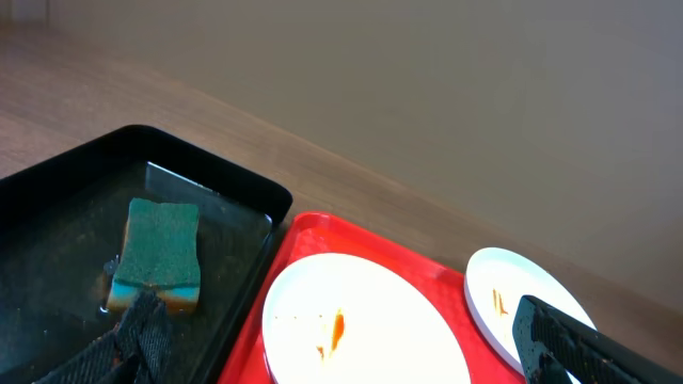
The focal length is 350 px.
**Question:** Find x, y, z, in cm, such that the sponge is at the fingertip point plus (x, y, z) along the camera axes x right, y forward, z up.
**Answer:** (-13.2, 15.2, -2.0)

